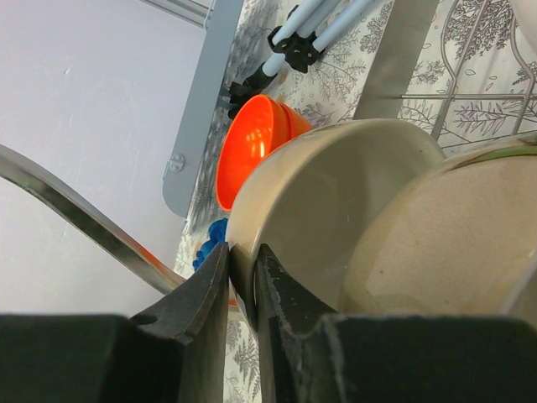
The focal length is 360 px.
The distance from the fingertips to the bowl at (284,126) is 178 mm.
